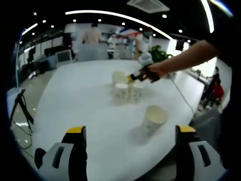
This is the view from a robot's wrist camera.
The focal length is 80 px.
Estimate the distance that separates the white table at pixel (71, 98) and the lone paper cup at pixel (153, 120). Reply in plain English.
Estimated: 36.9 cm.
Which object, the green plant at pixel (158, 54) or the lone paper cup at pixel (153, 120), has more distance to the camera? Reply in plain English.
The green plant is farther.
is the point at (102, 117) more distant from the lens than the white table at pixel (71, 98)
No.
